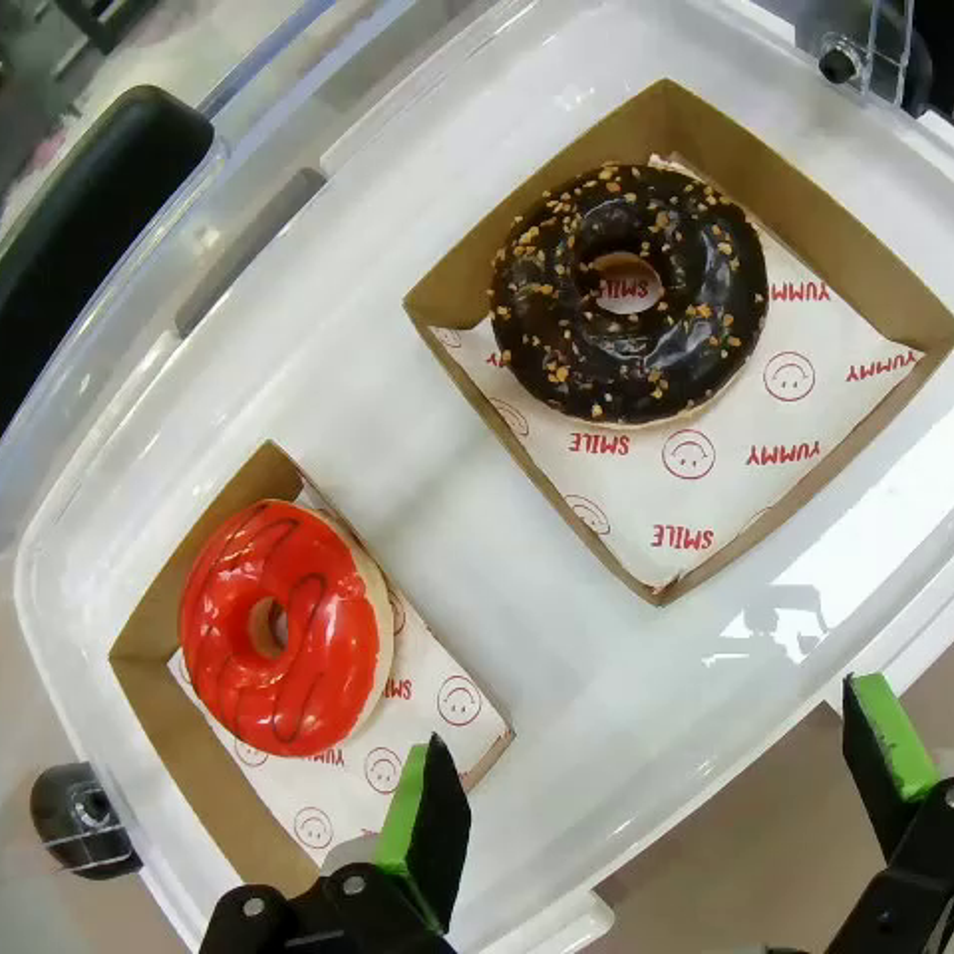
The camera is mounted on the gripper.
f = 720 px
Which way would a fan aimed from the red-glazed donut located at (277, 557) at the chocolate donut located at (603, 366) push the air, left or right as seen by the camera? Right.
Suppose a light puff of air blows the chocolate donut located at (603, 366) slightly toward the camera's left. Do the chocolate donut located at (603, 366) and the red-glazed donut located at (277, 557) end up closer together or further apart? Closer together.
